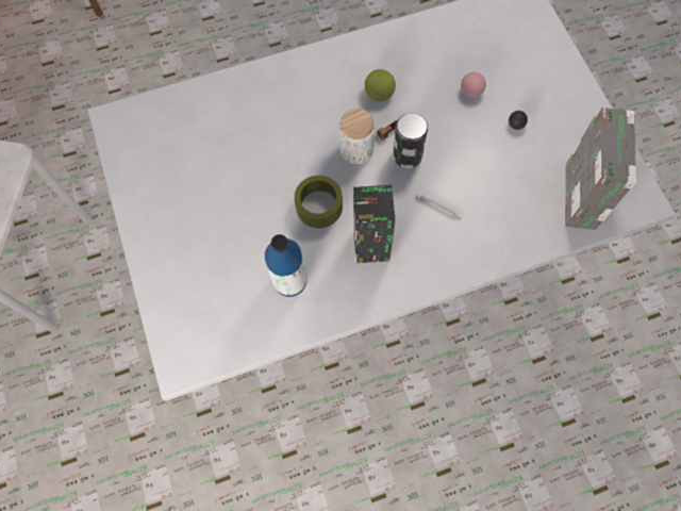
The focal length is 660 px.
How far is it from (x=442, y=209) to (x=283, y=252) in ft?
1.297

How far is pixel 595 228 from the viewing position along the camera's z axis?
136.7 centimetres

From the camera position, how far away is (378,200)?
1.183 meters

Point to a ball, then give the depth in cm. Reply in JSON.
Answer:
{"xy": [474, 84], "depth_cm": 145.2}

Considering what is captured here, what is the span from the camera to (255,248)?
1376mm

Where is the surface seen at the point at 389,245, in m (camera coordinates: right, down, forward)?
(0.097, -0.020, 1.278)

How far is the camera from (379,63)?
5.052 ft

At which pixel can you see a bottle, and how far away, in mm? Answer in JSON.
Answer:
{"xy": [285, 266], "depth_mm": 1193}

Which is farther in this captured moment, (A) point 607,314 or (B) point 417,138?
(A) point 607,314

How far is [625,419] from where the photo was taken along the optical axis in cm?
199.2

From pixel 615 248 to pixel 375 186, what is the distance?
52.33 inches

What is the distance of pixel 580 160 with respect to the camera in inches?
52.01

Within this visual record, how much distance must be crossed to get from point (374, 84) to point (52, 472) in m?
1.473

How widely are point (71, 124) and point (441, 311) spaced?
148.2 cm

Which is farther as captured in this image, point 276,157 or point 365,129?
point 276,157

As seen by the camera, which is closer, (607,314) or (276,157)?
(276,157)

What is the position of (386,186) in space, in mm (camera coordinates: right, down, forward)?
(84, -125, 1192)

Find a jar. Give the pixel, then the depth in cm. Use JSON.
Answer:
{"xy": [356, 135], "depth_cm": 133.6}

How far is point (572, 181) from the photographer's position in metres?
1.358

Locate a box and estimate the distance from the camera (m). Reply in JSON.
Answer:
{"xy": [374, 223], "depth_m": 1.174}

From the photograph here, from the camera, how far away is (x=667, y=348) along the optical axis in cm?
206.8
